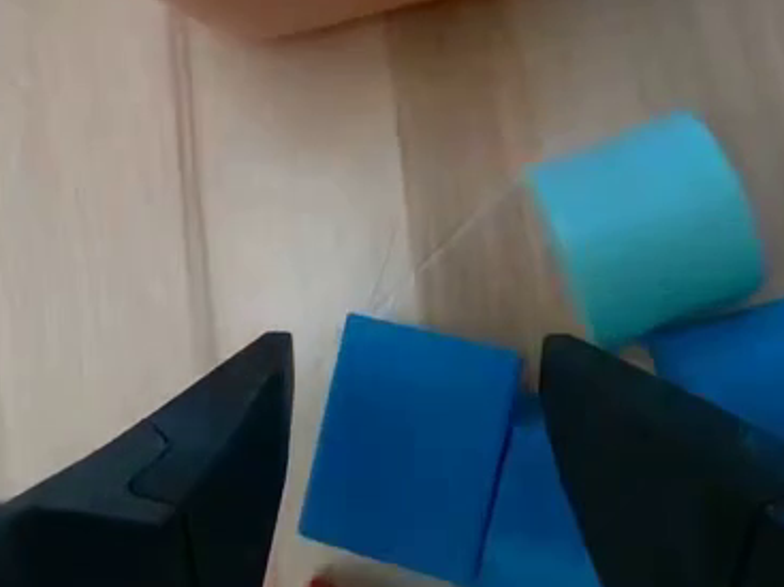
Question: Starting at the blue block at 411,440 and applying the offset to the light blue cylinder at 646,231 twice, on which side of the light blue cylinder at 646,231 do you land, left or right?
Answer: Right.

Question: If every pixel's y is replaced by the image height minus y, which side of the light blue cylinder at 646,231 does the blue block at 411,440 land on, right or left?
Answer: Left.

